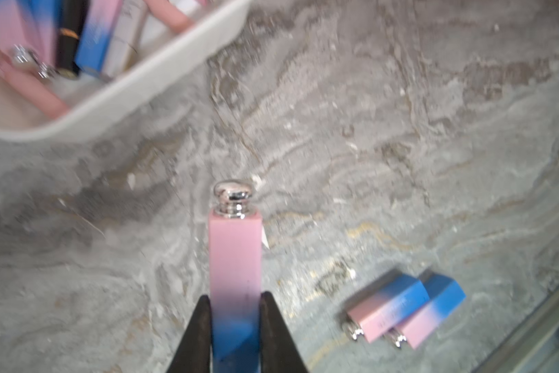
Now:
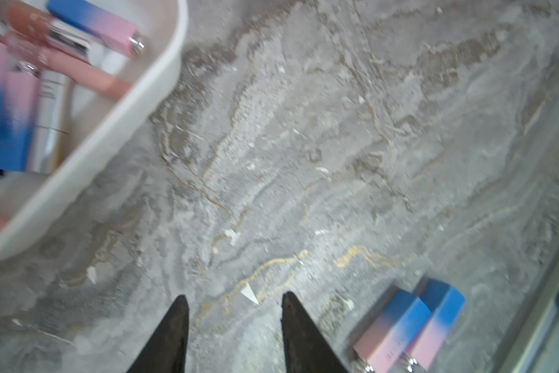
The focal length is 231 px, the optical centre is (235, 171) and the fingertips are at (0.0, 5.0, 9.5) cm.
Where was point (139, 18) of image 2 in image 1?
out of view
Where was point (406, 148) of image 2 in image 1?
[436, 147]
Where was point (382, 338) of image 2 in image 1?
[377, 308]
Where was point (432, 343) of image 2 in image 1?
[424, 326]
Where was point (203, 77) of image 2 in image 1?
[261, 37]
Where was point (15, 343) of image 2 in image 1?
[57, 220]
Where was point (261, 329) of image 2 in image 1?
[266, 271]
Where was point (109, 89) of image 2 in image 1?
[178, 25]
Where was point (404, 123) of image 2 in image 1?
[439, 123]
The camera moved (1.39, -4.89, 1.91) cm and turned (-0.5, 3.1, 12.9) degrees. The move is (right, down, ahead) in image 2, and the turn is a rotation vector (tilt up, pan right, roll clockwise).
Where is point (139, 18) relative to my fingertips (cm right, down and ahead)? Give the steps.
Same point in image 1: out of view, so can't triangulate
Depth by eye ≈ 19.6 cm
Right of the camera ≈ -8.1 cm
Down from the camera ≈ -12.2 cm
Offset = (right, down, depth) - fingertips = (-8.1, -12.2, 19.6) - (0.0, 5.0, 9.5) = (-8.1, -17.2, 10.1) cm
If I closed now, would that point be between the fingertips? no
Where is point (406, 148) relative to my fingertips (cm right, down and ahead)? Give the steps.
Same point in image 1: (436, 147)
Lens distortion: small
Corrected for the turn = (436, 147) rotated by (0.5, -3.1, -12.9) degrees = (405, 105)
Disparity in y = 105 - 148 = -43 px
Pixels from centre = 105 - 171 = -66 px
Depth = (focal length × move down - pixels from centre × move ahead) / disparity = (231 × (-4.89) - (-66) × 1.91) / (-43) = (-1129.59 - (-126.06)) / (-43) = -1003.53 / (-43) = 23.3 cm
Right of the camera ≈ 17.4 cm
Down from the camera ≈ -2.2 cm
Offset = (right, down, depth) - fingertips = (17.4, -2.2, 23.3) - (0.0, 5.0, 9.5) = (17.4, -7.2, 13.8) cm
If I closed now, would that point be between the fingertips? no
